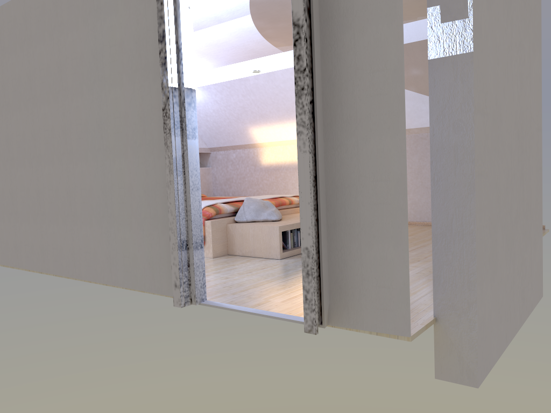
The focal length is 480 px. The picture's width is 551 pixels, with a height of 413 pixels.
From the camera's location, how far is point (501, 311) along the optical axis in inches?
108

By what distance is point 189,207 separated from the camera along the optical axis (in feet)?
9.45

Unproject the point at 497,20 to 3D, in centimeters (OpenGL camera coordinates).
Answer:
(122, 103, -263)

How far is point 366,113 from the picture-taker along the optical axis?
2227mm

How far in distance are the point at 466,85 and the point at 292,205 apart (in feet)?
12.0

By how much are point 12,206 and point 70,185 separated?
3.47ft

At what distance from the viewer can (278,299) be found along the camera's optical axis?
2.94 metres

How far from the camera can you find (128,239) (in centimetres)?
342

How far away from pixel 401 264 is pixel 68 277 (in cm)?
292

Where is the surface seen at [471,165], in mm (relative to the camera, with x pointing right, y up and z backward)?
(944, 198, -2298)

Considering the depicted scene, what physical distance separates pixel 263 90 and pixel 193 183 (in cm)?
440

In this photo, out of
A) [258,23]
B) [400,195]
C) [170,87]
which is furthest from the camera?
[258,23]

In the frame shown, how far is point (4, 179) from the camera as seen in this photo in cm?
454

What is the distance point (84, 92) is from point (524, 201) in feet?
10.8

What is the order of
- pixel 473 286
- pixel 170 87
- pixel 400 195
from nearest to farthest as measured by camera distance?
pixel 400 195, pixel 473 286, pixel 170 87

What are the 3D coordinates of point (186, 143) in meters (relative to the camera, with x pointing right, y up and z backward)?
(-0.53, 0.38, -2.85)

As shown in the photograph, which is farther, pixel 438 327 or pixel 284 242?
pixel 284 242

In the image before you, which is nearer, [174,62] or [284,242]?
[174,62]

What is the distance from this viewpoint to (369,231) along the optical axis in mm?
2266

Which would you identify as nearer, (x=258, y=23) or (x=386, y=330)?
(x=386, y=330)

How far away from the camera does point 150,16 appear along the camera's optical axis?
3087mm

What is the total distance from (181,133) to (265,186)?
5207 millimetres

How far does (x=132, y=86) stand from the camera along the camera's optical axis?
10.7 feet
